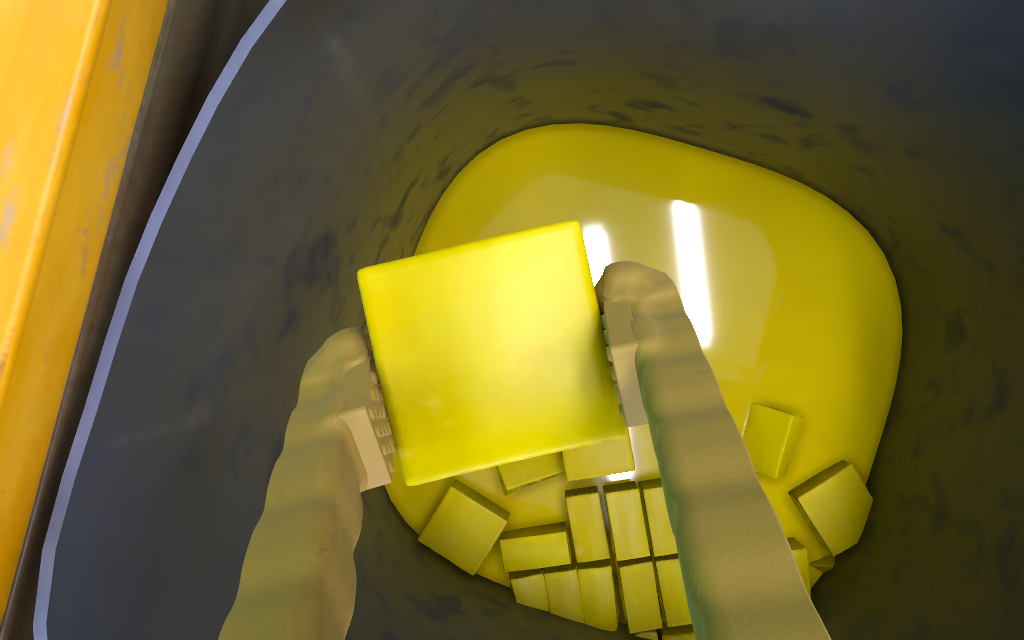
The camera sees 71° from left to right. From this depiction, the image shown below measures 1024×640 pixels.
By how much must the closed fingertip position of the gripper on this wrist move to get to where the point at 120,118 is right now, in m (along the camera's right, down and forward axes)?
(-0.104, -0.062, 0.024)

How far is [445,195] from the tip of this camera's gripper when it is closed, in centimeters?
37.2

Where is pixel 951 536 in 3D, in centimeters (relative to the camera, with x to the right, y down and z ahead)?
(25.1, 12.4, 40.9)

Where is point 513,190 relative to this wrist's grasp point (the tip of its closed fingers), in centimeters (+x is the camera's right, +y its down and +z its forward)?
(0.5, -10.2, 35.4)

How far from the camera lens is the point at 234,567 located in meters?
0.310

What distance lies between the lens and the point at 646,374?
126 mm

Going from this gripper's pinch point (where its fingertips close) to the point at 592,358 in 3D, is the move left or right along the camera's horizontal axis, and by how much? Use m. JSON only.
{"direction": "right", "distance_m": 0.022}

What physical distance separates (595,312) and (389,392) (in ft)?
0.158

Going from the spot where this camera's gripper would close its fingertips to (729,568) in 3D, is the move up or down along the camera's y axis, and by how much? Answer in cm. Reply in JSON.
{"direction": "down", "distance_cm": 2.1}

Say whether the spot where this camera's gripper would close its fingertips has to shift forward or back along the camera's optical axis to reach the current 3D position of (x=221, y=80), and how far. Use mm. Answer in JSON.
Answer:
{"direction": "forward", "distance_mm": 38}

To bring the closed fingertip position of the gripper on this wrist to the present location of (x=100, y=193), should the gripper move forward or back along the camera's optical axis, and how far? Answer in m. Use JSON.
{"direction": "forward", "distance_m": 0.025}

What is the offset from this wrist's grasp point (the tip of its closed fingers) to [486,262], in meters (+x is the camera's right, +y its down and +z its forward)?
(-0.001, -0.019, -0.017)

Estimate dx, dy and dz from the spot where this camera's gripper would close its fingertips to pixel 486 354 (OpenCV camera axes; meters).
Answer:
(-0.001, 0.001, -0.017)

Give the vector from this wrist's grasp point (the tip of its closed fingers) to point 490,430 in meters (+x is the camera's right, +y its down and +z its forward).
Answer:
(0.000, 0.018, -0.017)

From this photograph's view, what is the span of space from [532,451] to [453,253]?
4.7 centimetres

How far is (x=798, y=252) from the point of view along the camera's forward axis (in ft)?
1.704

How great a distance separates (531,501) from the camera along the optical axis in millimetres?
529

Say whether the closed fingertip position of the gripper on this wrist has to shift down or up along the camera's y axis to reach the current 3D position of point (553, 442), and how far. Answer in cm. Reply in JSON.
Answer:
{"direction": "down", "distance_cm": 2.0}

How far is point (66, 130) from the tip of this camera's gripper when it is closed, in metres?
0.121
